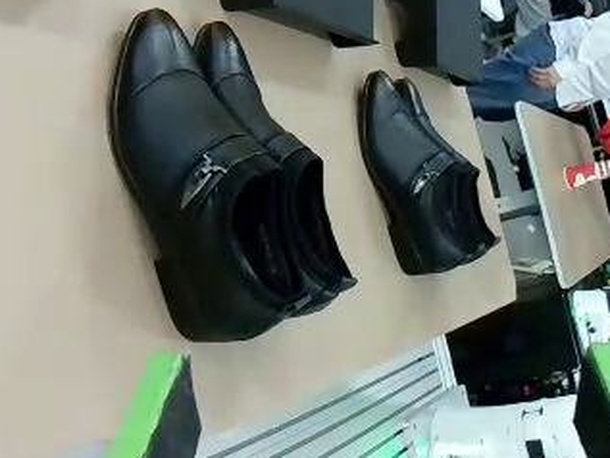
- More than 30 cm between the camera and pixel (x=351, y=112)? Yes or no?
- yes
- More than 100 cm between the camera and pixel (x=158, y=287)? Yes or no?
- no
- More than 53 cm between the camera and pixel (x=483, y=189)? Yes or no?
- yes
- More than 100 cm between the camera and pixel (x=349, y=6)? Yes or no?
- no
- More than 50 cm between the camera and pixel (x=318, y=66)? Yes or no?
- yes
